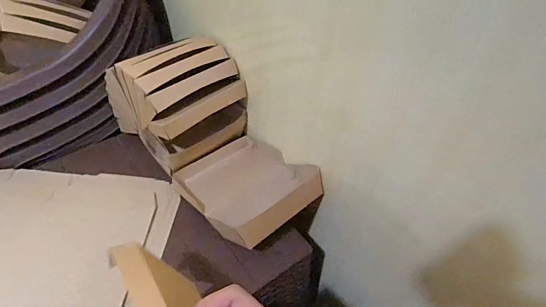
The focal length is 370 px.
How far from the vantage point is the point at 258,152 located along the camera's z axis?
2.397 ft

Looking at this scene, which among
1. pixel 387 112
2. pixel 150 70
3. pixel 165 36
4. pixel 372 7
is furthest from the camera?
pixel 165 36

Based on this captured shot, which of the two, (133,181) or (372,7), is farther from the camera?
(133,181)

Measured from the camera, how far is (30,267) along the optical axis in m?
0.562

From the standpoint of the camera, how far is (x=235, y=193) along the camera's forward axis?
0.719m

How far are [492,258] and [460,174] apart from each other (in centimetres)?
11.3

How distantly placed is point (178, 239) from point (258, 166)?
20.6cm

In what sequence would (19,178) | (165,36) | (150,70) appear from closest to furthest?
(150,70), (19,178), (165,36)

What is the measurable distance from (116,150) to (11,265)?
0.293 m

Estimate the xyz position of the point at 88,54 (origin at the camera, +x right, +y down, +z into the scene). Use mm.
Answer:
(-349, -188, 693)

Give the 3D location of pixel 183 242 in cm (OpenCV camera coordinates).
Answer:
(-14.9, 14.8, 60.7)

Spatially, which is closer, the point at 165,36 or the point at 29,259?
the point at 29,259

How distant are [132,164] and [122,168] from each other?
0.075 ft

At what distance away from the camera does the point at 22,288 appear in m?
0.540

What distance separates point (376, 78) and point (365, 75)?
0.017 metres

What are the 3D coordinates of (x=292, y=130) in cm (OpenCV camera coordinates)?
(3.3, -4.0, 63.3)

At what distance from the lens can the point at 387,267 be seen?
0.587m

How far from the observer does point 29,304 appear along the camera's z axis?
1.725 feet

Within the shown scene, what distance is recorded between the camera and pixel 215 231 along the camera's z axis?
61.1 centimetres

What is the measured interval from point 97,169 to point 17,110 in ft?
0.603

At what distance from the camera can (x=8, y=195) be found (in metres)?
0.649

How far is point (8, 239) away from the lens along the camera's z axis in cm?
59.0

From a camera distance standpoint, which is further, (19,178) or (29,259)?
(19,178)
